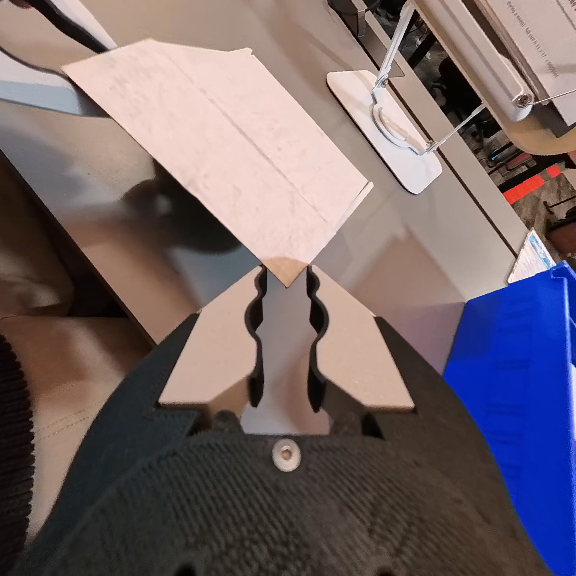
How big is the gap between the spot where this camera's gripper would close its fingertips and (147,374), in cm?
10.0

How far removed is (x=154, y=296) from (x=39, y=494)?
146 mm

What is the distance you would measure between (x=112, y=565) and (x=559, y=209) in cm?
607.0

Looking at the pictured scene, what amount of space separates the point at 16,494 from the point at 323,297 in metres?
0.209

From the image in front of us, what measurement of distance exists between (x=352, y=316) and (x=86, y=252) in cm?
16.2

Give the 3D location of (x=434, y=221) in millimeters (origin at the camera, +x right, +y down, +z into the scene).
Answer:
(227, -102, 373)

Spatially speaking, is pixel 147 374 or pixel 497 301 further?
pixel 497 301

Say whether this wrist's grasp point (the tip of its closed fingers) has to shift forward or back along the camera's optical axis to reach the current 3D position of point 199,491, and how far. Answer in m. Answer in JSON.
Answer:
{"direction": "back", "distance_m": 0.108}

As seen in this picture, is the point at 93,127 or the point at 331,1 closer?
the point at 93,127

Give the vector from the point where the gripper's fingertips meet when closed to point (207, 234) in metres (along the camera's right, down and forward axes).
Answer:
(-0.064, -0.028, 0.038)

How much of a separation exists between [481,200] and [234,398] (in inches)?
24.96

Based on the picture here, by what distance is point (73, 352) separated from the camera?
19.1cm

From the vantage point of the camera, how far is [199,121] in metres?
0.134

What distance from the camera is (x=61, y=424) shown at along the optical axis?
0.564 ft

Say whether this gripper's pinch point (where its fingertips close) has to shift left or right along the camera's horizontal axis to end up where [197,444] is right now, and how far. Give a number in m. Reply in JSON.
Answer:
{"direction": "left", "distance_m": 0.019}

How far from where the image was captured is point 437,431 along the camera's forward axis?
2.27 inches

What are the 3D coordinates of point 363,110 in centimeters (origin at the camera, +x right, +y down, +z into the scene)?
(11.8, -27.6, 37.5)

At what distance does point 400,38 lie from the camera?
1.079 ft

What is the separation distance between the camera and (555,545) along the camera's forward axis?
11.8 cm

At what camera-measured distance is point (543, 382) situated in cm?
18.0

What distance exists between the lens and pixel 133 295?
153 mm

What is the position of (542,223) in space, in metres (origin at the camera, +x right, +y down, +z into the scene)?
(3.549, -0.905, 3.369)

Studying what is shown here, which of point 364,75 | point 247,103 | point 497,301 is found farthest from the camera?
point 364,75

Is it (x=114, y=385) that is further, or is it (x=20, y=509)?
(x=114, y=385)

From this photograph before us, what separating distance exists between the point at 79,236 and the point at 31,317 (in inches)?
3.88

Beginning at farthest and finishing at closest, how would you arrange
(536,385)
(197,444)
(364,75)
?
(364,75) → (536,385) → (197,444)

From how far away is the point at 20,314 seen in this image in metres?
0.189
